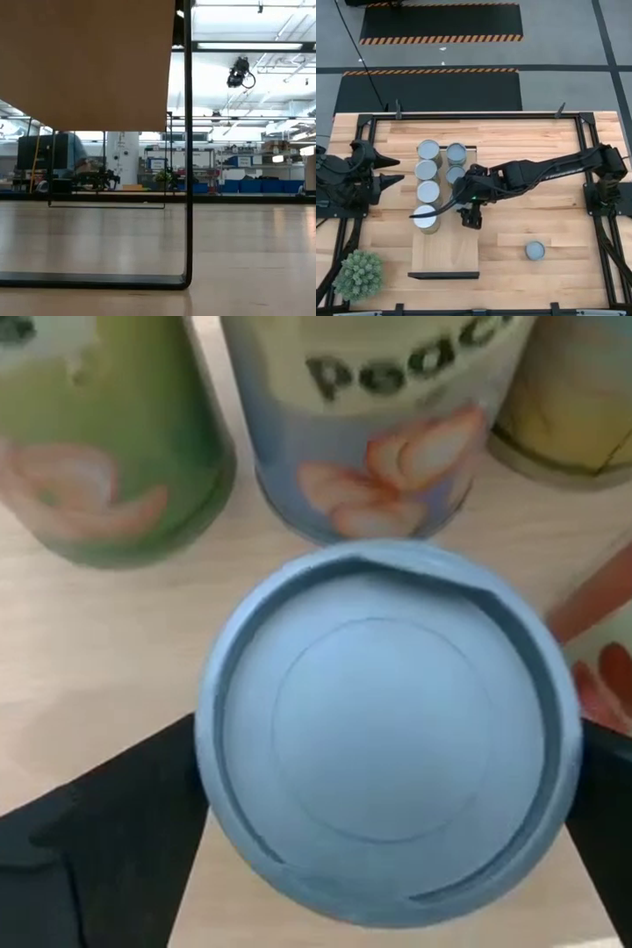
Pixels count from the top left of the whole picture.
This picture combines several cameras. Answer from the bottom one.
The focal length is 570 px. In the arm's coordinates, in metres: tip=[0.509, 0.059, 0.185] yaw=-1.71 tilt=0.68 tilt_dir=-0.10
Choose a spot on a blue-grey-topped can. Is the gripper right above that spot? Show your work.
Blue-grey-topped can: pixel (390, 757)
Going straight down, the gripper lands at: (389, 732)
Error right in the picture ≈ 0.000 m
Error up in the picture ≈ -0.006 m
Picture right, in the arm's axes = (cos(yaw), sin(yaw)) = (cos(-1.71), sin(-1.71)) = (-0.139, -0.990)
Picture up, in the arm's axes = (-sin(yaw), cos(yaw)) = (0.990, -0.139)
Move = error right × picture right + error up × picture up = 0.000 × (-0.139, -0.990) + (-0.006) × (0.990, -0.139) = (-0.006, 0.001) m
Target = tip + move = (0.509, 0.059) + (-0.006, 0.001) = (0.503, 0.060) m
Length of the move = √((-0.006)² + 0.001²) = 0.006 m
Lined up (within 0.02 m)? 0.006 < 0.02, so yes
